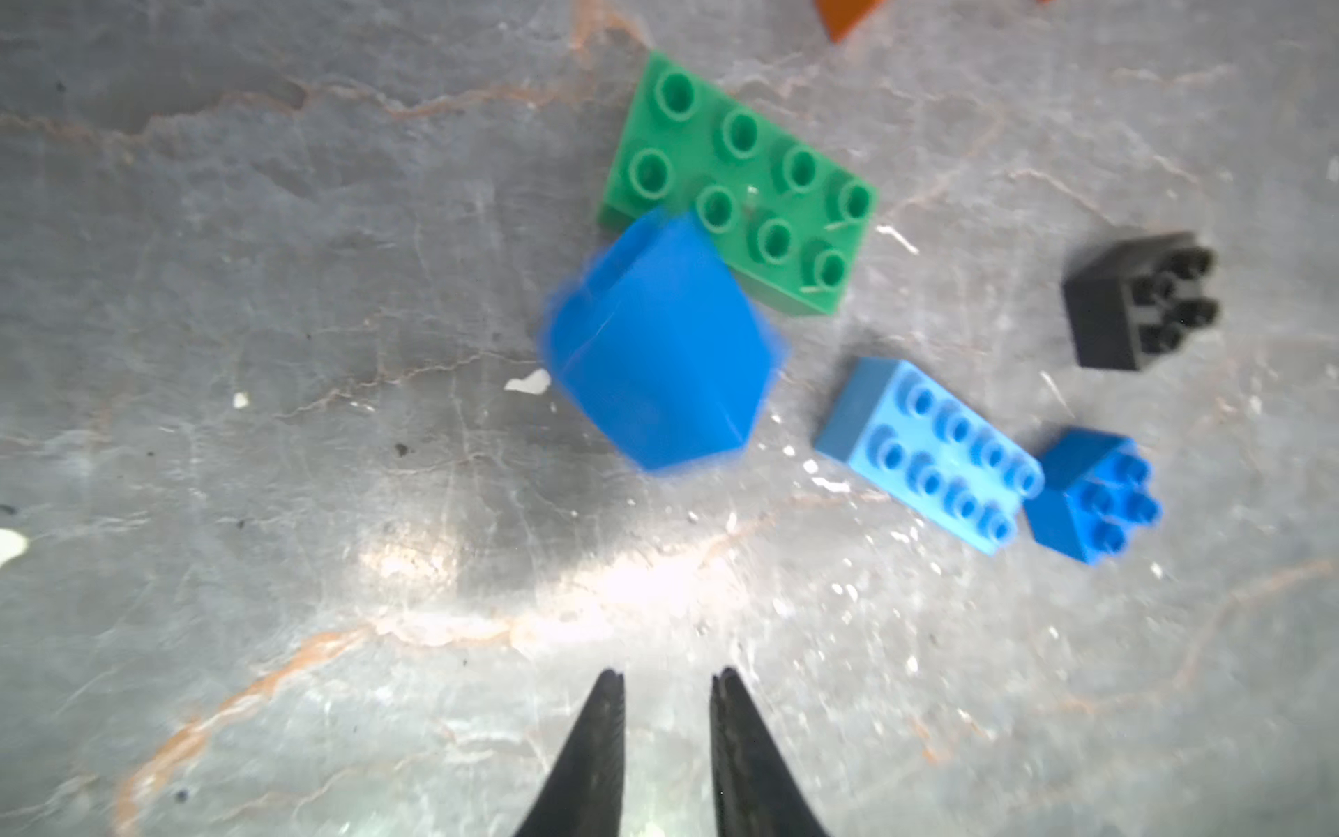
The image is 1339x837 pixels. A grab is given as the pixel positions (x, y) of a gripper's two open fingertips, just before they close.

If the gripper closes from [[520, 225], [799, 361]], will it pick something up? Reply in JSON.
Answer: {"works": true}

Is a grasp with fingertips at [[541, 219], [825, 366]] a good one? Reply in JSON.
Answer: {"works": true}

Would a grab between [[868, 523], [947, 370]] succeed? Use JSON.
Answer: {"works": true}

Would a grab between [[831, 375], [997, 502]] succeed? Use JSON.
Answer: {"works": true}

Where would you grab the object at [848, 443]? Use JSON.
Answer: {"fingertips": [[873, 531], [959, 375]]}

